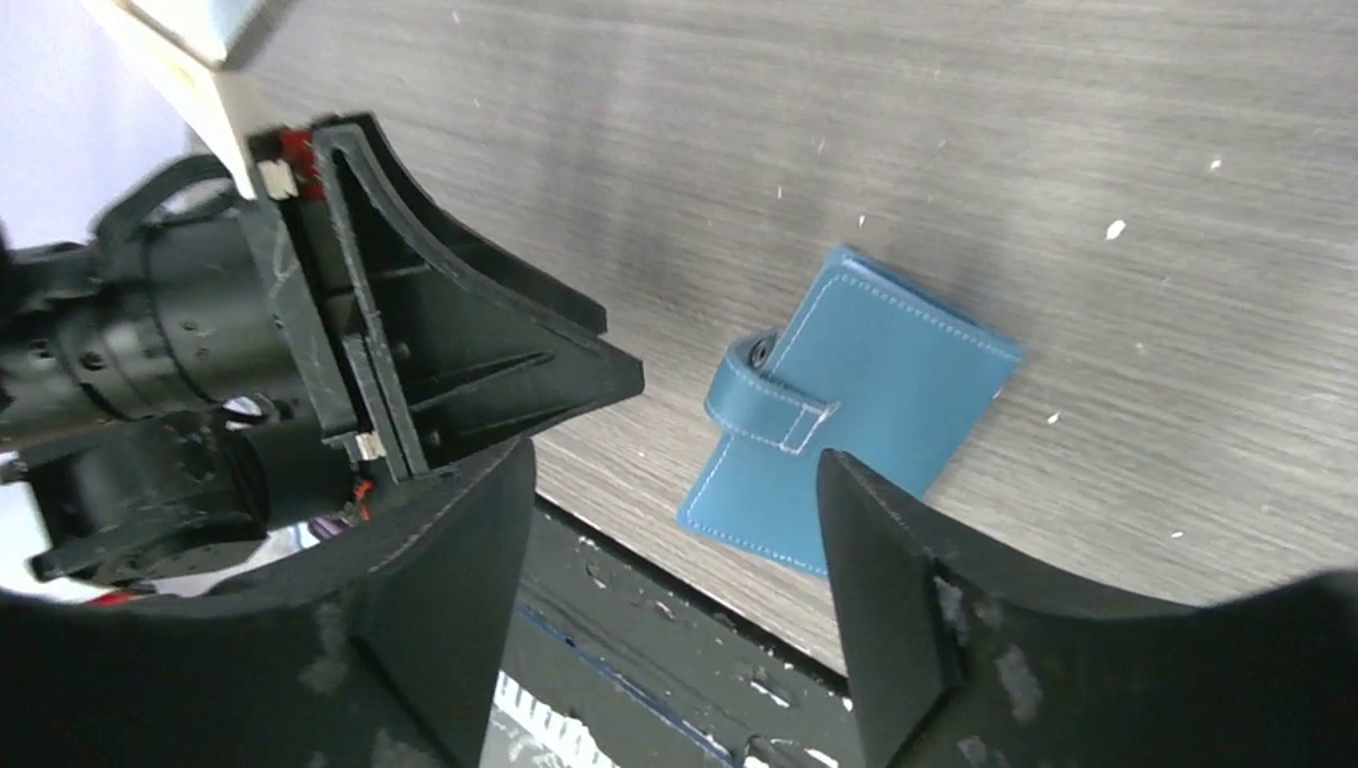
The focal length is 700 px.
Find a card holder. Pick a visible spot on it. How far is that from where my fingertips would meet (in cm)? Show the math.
Where the fingertips would meet: at (668, 465), depth ≈ 14.9 cm
Card holder: at (875, 383), depth ≈ 22.2 cm
Forward = object depth - fingertip depth = 22.2 - 14.9 = 7.3 cm
Right of the fingertips ≈ 6.5 cm
Down from the fingertips ≈ -1.8 cm
Distance = sqrt(forward^2 + right^2 + down^2) = sqrt(7.3^2 + 6.5^2 + (-1.8)^2) = 9.9 cm
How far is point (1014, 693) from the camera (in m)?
0.062
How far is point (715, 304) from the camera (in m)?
0.289
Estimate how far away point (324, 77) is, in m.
0.408
